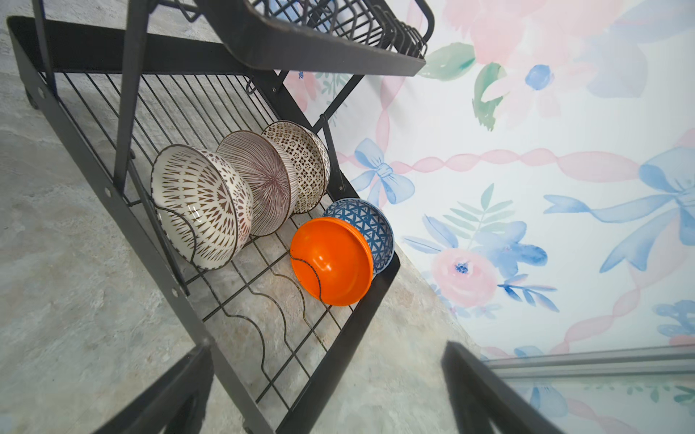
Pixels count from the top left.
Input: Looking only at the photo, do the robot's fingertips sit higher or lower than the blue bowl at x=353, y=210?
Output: lower
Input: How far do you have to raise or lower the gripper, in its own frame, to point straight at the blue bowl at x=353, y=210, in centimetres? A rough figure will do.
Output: 5 centimetres down
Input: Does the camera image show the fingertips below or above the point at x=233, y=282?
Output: below
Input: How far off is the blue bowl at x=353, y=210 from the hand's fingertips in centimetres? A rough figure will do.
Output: approximately 24 centimetres
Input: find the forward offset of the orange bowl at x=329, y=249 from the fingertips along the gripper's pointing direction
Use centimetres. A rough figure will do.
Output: approximately 21 centimetres
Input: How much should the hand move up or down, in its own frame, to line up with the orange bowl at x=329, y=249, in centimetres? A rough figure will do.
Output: 10 centimetres down
